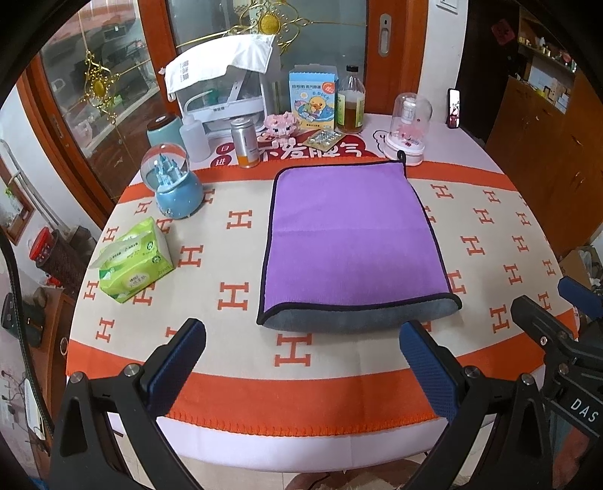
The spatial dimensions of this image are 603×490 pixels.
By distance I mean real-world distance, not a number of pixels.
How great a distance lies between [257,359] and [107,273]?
0.284 m

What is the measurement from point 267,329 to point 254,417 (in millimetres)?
122

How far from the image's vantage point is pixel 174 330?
299mm

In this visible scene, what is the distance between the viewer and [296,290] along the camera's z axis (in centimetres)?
32.6

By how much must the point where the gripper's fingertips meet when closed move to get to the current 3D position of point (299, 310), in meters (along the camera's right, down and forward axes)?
(-0.001, 0.034, 0.154)

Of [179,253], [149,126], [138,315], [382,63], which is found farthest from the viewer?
[382,63]

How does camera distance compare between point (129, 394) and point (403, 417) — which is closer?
point (129, 394)

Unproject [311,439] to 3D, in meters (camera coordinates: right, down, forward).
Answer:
(0.014, 0.223, 0.217)

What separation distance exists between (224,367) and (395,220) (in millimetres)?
361

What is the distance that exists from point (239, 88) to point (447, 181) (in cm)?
57.1

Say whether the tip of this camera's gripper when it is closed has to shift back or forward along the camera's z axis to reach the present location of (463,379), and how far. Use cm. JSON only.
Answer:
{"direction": "back", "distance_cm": 7.1}

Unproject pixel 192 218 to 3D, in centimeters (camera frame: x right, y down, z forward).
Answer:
(-21.3, -7.2, 41.9)

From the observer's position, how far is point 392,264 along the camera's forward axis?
34.1 cm

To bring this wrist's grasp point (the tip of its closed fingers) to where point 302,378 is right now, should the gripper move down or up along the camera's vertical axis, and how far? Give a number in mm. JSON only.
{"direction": "down", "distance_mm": 119}

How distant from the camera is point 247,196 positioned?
44.1cm

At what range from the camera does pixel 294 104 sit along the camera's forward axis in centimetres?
53.8

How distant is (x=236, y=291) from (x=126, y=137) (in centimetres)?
160.4

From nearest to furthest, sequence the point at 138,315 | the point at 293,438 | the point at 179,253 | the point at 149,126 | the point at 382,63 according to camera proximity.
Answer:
the point at 293,438 → the point at 138,315 → the point at 179,253 → the point at 149,126 → the point at 382,63

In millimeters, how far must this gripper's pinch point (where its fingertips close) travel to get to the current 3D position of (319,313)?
162

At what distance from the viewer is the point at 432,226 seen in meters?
0.376

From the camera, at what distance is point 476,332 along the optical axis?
0.269 metres

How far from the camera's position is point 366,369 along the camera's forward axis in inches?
10.36

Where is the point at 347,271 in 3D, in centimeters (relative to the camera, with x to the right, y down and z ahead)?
(7.0, 2.4, 33.8)

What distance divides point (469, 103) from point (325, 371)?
11.213 feet

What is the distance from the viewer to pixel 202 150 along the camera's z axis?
0.523 m

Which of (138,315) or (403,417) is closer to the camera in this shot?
(403,417)
